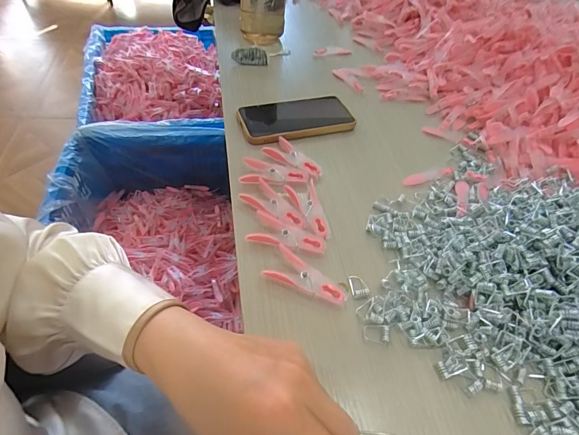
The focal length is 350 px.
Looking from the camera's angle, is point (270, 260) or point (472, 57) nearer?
point (270, 260)

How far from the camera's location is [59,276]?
0.27m

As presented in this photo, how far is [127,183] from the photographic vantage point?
105.7cm

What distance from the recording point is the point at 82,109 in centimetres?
101.6

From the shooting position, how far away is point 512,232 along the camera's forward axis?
1.147 feet

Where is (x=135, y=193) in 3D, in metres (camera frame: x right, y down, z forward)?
(-0.464, -0.071, 1.058)

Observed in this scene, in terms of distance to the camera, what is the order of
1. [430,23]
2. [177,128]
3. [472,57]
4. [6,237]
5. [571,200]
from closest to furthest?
[6,237] → [571,200] → [472,57] → [430,23] → [177,128]

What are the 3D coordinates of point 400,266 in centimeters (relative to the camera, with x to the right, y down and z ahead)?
(11.0, 4.8, 35.0)

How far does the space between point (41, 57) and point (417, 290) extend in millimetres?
2324

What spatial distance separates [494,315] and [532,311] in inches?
1.32

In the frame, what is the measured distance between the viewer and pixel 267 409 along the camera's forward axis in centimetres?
18.3

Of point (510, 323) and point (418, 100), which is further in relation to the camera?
point (418, 100)

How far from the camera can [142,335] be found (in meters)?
0.23

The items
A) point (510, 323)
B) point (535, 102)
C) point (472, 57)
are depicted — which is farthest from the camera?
point (472, 57)

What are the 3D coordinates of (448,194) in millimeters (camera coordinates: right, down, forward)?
(192, -28, 425)

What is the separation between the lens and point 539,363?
29.8 centimetres

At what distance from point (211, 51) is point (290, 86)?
0.84 m

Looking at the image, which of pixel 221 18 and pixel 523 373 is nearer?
pixel 523 373

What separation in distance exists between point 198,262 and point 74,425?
1.647 feet

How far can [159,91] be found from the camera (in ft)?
3.52

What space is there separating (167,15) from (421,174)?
8.388 feet

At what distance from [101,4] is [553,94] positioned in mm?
2697

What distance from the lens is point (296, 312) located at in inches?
12.23
